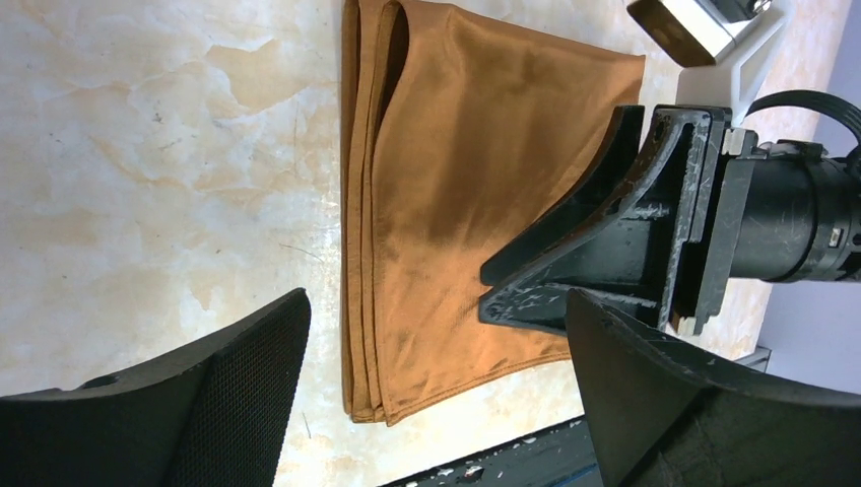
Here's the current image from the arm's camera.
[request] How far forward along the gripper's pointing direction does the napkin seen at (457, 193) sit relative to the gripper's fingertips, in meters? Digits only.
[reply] 0.121
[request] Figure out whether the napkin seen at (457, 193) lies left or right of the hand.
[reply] right
